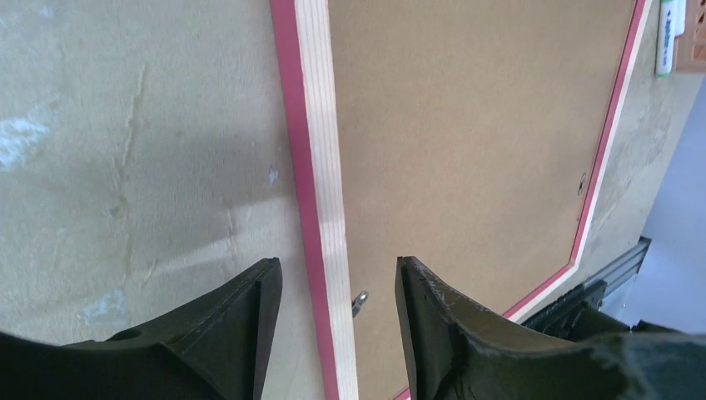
Do you think the point at (499, 17) or the point at (189, 242) is closer to the camera? The point at (189, 242)
Do you think the point at (149, 192) or the point at (67, 42) is closer to the camera? The point at (67, 42)
Estimate the real-world distance between the point at (83, 137) and the point at (189, 242). (Unit: inches) 2.1 inches
camera to the point at (340, 19) longer than camera to the point at (83, 137)? Answer yes or no. Yes
Give me the range from the camera to the point at (59, 154). (Unit: inches) 4.5 inches
